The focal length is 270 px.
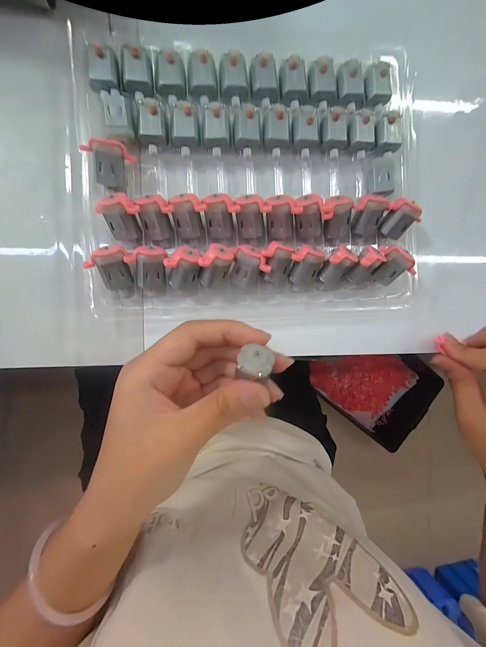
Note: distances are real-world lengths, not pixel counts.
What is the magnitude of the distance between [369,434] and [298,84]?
1138 mm

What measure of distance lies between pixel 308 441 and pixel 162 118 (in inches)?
15.24

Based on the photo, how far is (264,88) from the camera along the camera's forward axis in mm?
193

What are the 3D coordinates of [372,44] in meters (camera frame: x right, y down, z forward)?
(0.215, -0.464, 0.440)

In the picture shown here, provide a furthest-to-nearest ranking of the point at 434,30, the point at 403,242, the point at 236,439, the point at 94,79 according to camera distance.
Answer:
the point at 434,30 → the point at 236,439 → the point at 403,242 → the point at 94,79

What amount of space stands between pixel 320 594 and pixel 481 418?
17.0 centimetres

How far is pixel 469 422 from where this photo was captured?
0.684 ft

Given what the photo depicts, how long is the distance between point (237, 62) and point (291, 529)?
35.8cm

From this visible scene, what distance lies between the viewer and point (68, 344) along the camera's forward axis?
0.644 feet

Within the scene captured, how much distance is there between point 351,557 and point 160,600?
130mm

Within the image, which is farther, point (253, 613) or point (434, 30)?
point (434, 30)

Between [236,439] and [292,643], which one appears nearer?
[292,643]

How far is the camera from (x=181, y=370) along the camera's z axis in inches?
5.97

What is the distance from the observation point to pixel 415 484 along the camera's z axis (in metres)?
0.932

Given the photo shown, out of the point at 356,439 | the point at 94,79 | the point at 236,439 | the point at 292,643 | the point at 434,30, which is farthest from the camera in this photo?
the point at 356,439

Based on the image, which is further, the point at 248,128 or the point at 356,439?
the point at 356,439

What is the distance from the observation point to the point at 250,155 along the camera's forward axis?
198 mm

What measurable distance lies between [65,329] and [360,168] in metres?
0.259

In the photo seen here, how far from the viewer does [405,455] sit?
95.9 cm

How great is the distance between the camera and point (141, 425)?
12.9 centimetres

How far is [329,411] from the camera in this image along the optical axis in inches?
41.54

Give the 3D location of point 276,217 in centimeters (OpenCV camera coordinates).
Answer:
(2.4, -7.6, 19.1)

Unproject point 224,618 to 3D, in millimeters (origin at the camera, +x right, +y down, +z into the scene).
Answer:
(-11, 179, 161)
